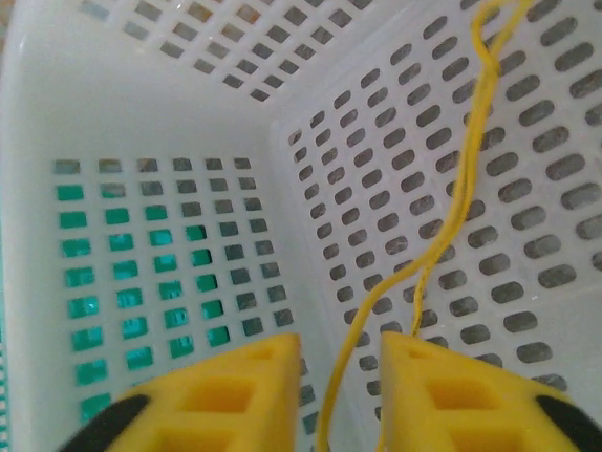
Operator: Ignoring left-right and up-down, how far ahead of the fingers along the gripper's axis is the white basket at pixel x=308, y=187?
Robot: about 10.1 centimeters
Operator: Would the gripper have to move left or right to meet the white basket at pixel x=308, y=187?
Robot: left
